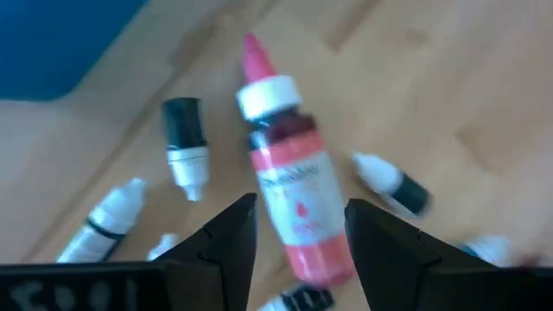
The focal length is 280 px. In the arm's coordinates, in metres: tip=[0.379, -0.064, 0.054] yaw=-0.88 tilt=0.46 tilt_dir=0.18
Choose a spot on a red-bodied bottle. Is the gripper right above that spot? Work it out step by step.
Red-bodied bottle: pixel (289, 173)
Where the gripper would land: (285, 199)
Offset right in the picture: about 0.002 m
Offset up in the picture: about 0.013 m
Picture right, in the arm's axes = (cos(yaw), sin(yaw)) = (cos(-0.88), sin(-0.88)) = (0.637, -0.771)
Picture up, in the arm's axes = (-sin(yaw), cos(yaw)) = (0.771, 0.637)
Move = offset right * picture right + offset up * picture up = 0.002 * (0.637, -0.771) + 0.013 * (0.771, 0.637) = (0.011, 0.007) m
Target = tip + move = (0.379, -0.064) + (0.011, 0.007) = (0.390, -0.057) m
Length of the move = sqrt(0.011^2 + 0.007^2) = 0.013 m
Lined up (within 0.02 m)? 0.013 < 0.02, so yes
